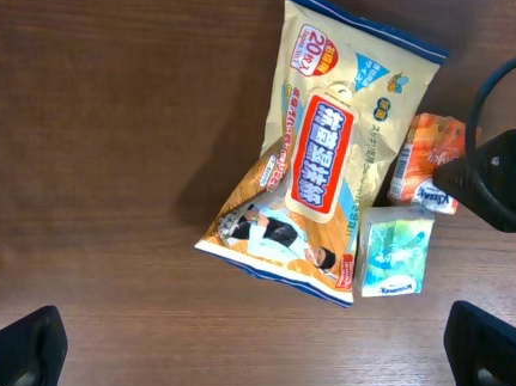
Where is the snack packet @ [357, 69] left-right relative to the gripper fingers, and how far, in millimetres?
Right by 77 millimetres.
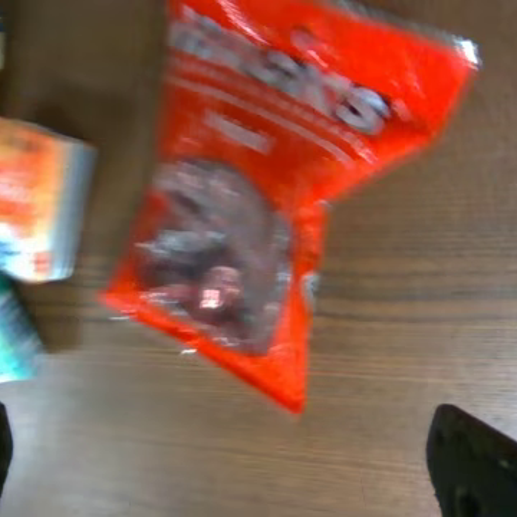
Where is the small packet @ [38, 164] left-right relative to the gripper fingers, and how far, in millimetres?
Left by 87 millimetres.
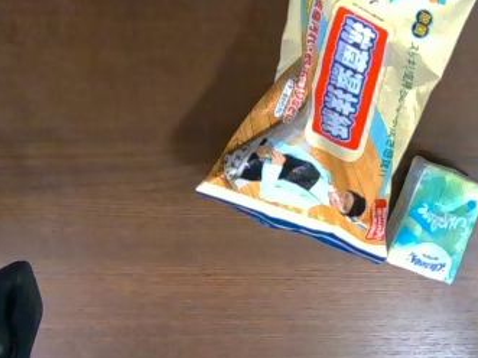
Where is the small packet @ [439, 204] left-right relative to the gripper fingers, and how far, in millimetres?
Right by 113 millimetres.
